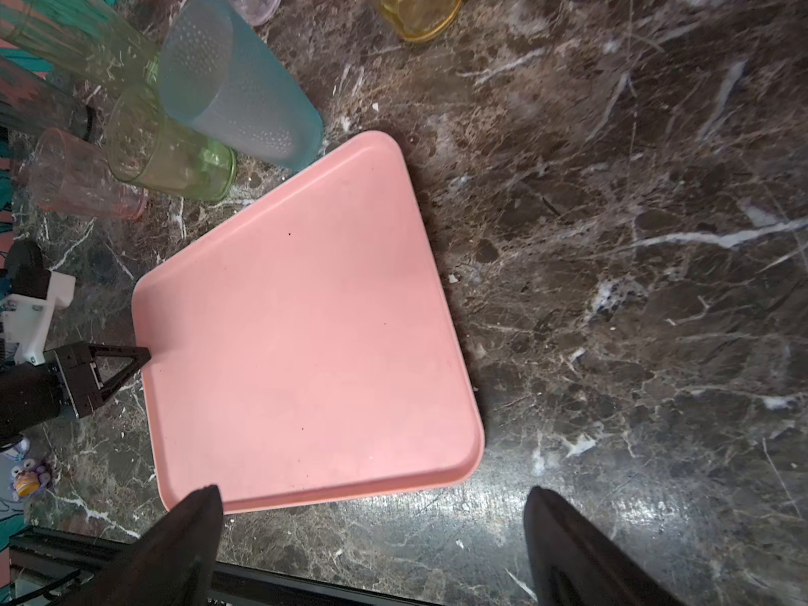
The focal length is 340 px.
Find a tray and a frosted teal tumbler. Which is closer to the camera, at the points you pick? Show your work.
Tray: pixel (311, 400), depth ≈ 31.3 cm
Frosted teal tumbler: pixel (231, 93), depth ≈ 22.8 cm
Depths: 22.8 < 31.3
Answer: frosted teal tumbler
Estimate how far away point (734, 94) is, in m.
0.192
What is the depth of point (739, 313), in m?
0.188
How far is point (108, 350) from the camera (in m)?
0.369
